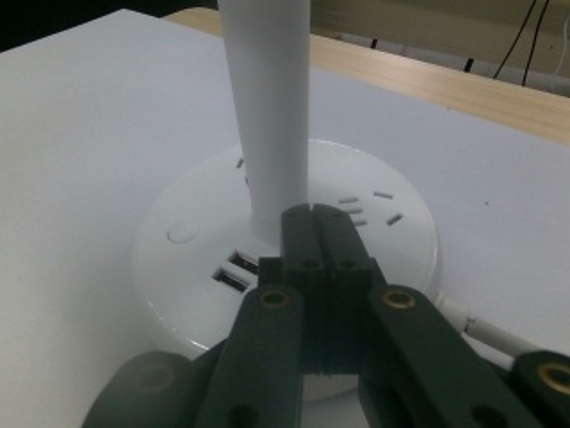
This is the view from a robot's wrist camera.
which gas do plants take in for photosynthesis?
carbon dioxide
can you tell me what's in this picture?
a dark gripper is in front of a white round base with sockets, usb ports and an upright post, sitting on a pale table.
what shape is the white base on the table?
round, like a disc
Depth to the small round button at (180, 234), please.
About 0.145 metres.
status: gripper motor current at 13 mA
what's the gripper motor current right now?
the gripper motor current is 13 mA.
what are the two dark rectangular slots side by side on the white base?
they look like usb ports.
